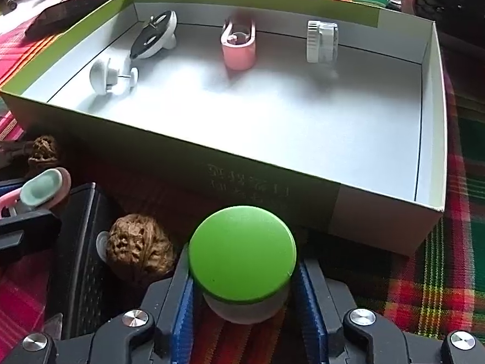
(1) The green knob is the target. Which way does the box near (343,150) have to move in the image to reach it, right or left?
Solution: Left
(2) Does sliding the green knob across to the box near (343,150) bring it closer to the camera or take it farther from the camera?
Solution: Farther
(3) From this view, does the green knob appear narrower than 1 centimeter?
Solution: No
